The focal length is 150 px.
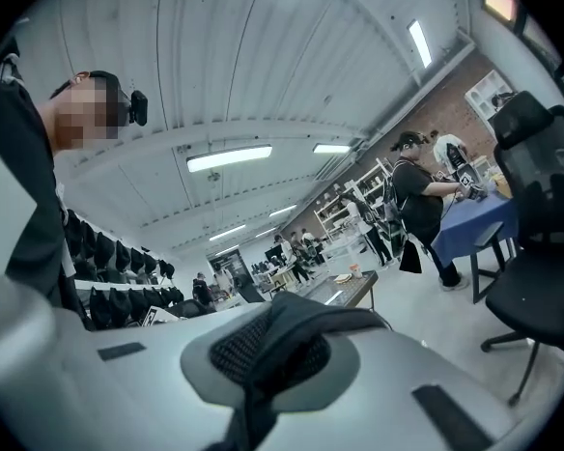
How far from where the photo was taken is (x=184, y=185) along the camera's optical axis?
228.4 centimetres

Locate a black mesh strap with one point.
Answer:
[272, 343]

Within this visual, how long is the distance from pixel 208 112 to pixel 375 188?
3952mm

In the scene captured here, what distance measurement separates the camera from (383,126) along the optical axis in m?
2.94

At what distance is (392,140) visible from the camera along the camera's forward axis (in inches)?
117.67

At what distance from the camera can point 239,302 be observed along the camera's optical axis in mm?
2535

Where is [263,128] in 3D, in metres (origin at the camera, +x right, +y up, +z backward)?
(-0.257, 1.380, -1.859)

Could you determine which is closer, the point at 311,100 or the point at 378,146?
the point at 311,100

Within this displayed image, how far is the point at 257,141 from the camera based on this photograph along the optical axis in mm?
2266

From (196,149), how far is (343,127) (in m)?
3.11

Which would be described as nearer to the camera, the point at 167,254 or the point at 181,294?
the point at 181,294

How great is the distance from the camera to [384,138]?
3144mm

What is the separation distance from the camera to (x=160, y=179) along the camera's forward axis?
1.81m

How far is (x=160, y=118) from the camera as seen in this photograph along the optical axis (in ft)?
3.58

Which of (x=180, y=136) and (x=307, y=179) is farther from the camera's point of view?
(x=307, y=179)

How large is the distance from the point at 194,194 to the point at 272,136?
1894 mm

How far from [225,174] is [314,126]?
1904mm

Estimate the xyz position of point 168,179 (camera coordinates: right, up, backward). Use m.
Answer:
(-1.814, 0.765, -1.922)
